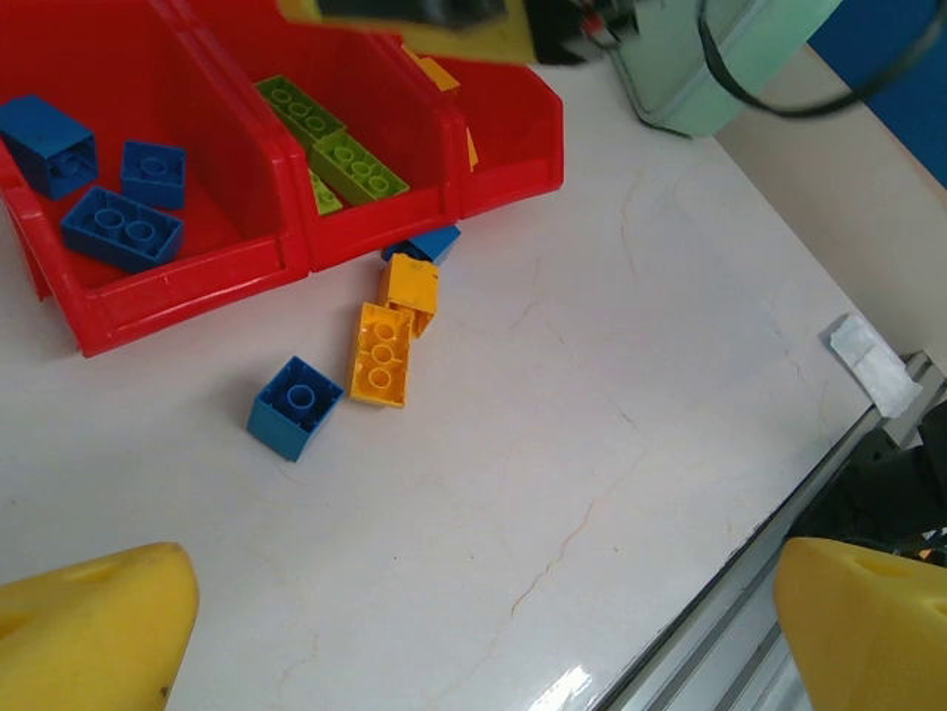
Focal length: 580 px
Would a leftward move of the gripper carry it away from the blue square at pixel (293, 408)? Yes or no?
Answer:
no
Name the horizontal side of the gripper, as seen in the picture, where the orange square at pixel (412, 283) is.
Answer:
left
To get to the blue square at pixel (293, 408), does the orange square at pixel (412, 283) need to travel up or down in the frame?
Answer:
down
Does the long orange brick at pixel (381, 354) lie to the right of the gripper in the frame? Yes or no?
Answer:
no
